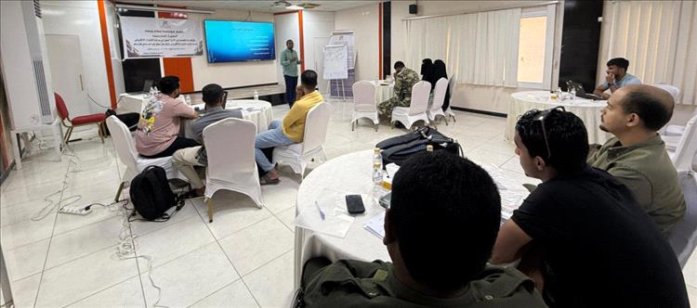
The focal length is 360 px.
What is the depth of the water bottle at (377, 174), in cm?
185.0
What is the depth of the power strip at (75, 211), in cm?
319.5
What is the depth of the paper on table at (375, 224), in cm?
139.6
